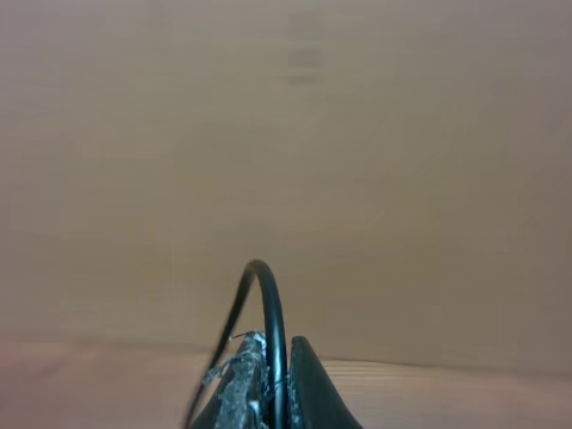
Input: Let me know the depth of the spot at pixel (x=159, y=145). (Unit: mm) Answer in JSON.
Output: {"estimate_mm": 483}
Input: For this image, determine the depth of the spot at pixel (x=457, y=278). (Unit: mm) Answer in JSON.
Output: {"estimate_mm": 591}
Input: the spot at pixel (x=520, y=231) further than 200 mm from cam
Answer in JSON.
Output: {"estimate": true}
